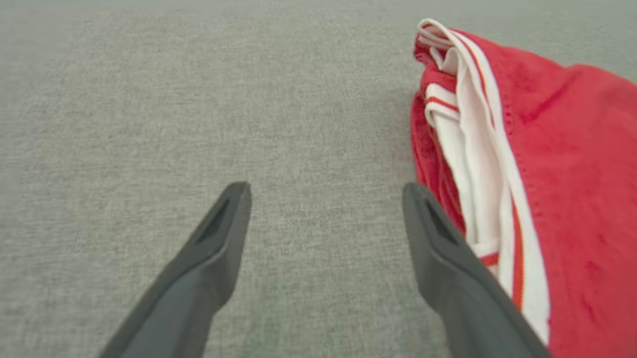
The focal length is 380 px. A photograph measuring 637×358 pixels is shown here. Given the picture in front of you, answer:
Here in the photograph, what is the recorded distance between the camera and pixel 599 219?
0.16 m

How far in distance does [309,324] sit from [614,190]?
0.490 ft

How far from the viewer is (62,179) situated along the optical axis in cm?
15.9

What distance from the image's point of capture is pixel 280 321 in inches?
4.94

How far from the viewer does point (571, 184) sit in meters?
0.17

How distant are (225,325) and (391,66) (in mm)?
176

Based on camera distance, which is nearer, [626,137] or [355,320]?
[355,320]

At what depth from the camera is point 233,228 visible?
0.09m

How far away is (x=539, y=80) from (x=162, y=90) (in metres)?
0.20

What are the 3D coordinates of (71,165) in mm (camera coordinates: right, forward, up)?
(-109, 165, 6)

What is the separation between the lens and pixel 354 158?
0.575 feet

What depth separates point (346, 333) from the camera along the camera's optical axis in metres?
0.12

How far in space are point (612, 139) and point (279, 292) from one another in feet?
0.58

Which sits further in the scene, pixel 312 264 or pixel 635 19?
pixel 635 19

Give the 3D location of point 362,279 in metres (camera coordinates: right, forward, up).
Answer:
(0.016, 0.136, -0.036)

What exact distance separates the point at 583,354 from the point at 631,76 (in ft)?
0.66

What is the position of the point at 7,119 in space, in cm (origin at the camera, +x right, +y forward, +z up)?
(-15.7, 18.4, 3.0)

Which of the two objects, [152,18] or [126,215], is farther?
[152,18]

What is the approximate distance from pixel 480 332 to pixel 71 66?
0.823ft

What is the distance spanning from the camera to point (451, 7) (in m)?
0.30

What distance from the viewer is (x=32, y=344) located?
0.12m

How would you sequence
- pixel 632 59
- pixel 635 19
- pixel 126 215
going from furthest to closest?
pixel 635 19, pixel 632 59, pixel 126 215

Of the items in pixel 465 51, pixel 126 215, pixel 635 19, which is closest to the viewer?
pixel 126 215
